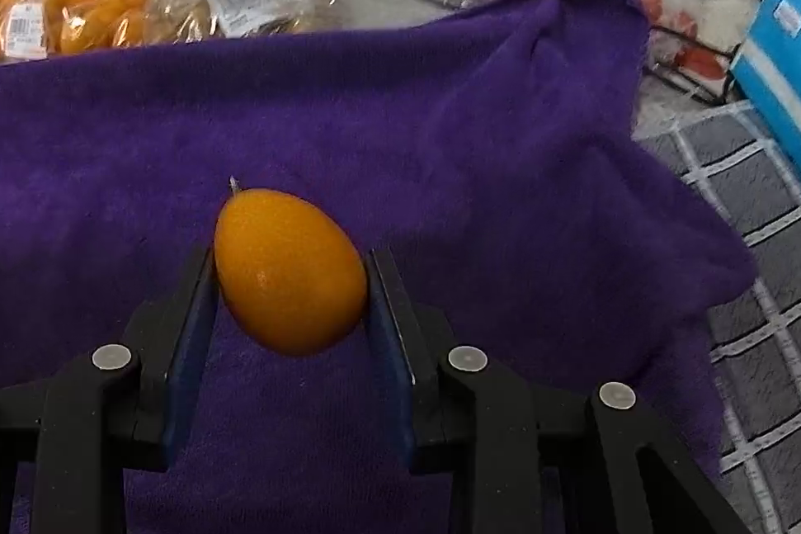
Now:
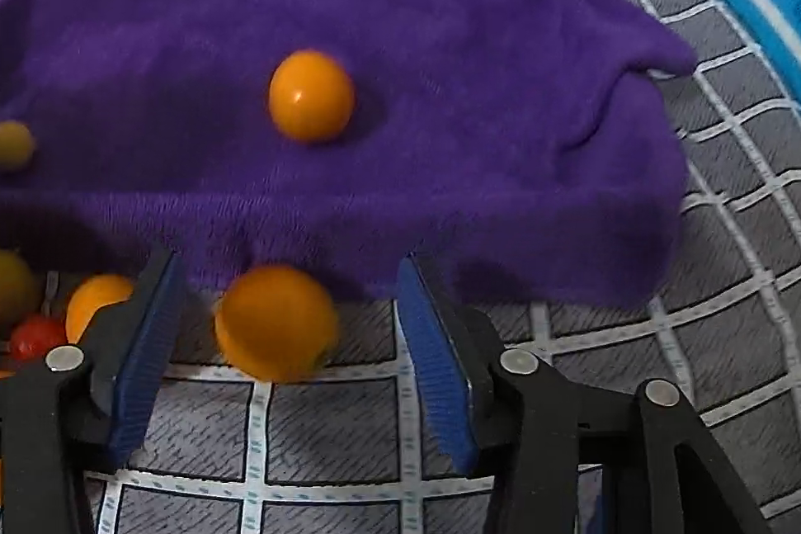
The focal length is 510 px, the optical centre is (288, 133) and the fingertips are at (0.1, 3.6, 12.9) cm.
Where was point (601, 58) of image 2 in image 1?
[643, 276]
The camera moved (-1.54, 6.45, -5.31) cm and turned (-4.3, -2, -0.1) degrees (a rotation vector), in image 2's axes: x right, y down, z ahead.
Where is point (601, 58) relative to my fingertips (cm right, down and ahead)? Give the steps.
Same point in image 1: (643, 276)
Lens distortion: too large to triangulate
Depth by eye ≈ 15.8 cm
Right of the camera ≈ 11.4 cm
Down from the camera ≈ -2.7 cm
Offset = (right, down, depth) - fingertips = (11.4, -2.7, 15.8) - (0.1, 3.6, 12.9) = (11.3, -6.3, 2.9) cm
If I closed now, would that point be between the fingertips? no
